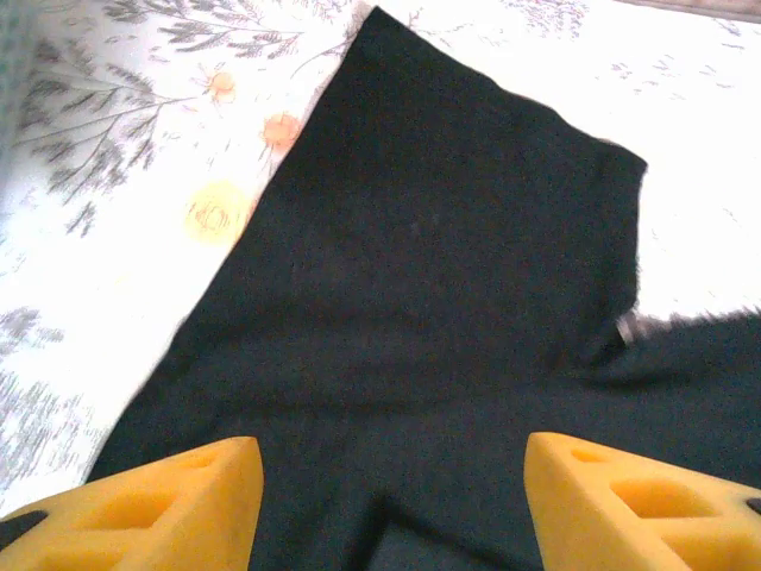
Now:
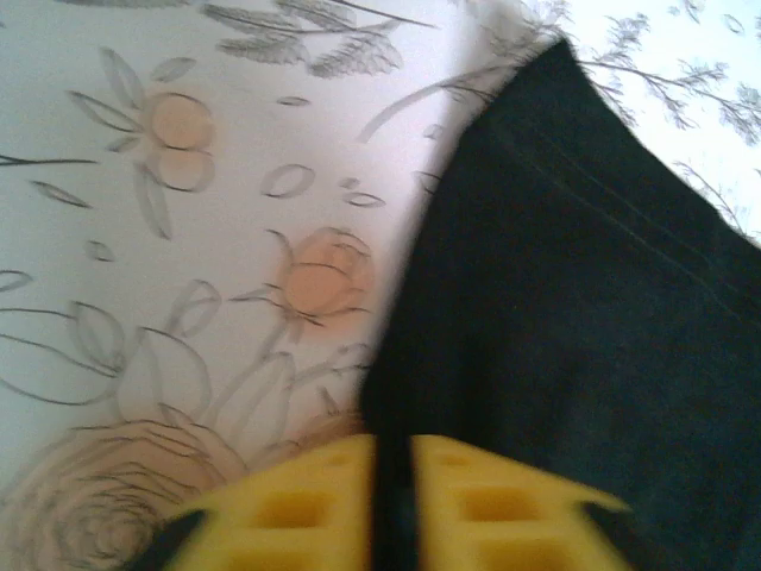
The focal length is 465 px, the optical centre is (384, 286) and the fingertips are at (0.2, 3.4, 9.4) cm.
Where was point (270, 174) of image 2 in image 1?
[257, 95]
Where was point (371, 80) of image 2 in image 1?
[292, 56]
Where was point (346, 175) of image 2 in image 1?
[286, 92]
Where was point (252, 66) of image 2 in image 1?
[246, 60]
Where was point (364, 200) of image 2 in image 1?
[293, 100]
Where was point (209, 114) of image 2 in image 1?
[233, 78]
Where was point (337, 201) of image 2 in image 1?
[283, 101]
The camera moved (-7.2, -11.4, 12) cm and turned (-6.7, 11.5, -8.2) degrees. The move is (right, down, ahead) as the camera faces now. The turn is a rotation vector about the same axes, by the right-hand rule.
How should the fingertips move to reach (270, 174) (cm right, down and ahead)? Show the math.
Same point in image 1: (257, 95)
Lens distortion: small
With the camera's turn undone = (257, 95) rotated by (6.7, -11.5, 8.2) degrees = (176, -16)
Disparity in y = -16 - 174 = -190 px
Pixels from centre = -16 - 286 = -302 px
Depth = (focal length * move down - pixels from centre * move ahead) / disparity = (465 * (-11.4) - (-302) * 12) / (-190) = (-5301 - (-3624)) / (-190) = -1677 / (-190) = 8.8 cm
Right of the camera = (x - centre x) * depth / focal length = (270 - 384) * 8.8 / 465 = -2.2 cm
Down from the camera = (y - centre y) * depth / focal length = (174 - 286) * 8.8 / 465 = -2.1 cm
From the fingertips = (right, down, depth) - fingertips = (-2.2, -2.1, 8.8) - (0.2, 3.4, 9.4) = (-2.4, -5.5, -0.6) cm
Between the fingers? no
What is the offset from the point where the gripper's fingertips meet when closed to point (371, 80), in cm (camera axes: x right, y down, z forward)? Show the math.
Same point in image 1: (292, 56)
Lens distortion: small
With the camera's turn undone = (292, 56) rotated by (6.7, -11.5, 8.2) degrees = (223, -52)
Disparity in x = 223 - 371 = -148 px
Pixels from centre = 223 - 384 = -161 px
Depth = (focal length * move right - pixels from centre * move ahead) / disparity = (465 * (-7.2) - (-161) * 12) / (-148) = (-3348 - (-1932)) / (-148) = -1416 / (-148) = 9.6 cm
Right of the camera = (x - centre x) * depth / focal length = (371 - 384) * 9.6 / 465 = -0.3 cm
Down from the camera = (y - centre y) * depth / focal length = (80 - 286) * 9.6 / 465 = -4.3 cm
From the fingertips = (right, down, depth) - fingertips = (-0.3, -4.3, 9.6) - (0.2, 3.4, 9.4) = (-0.5, -7.7, 0.2) cm
Between the fingers? no
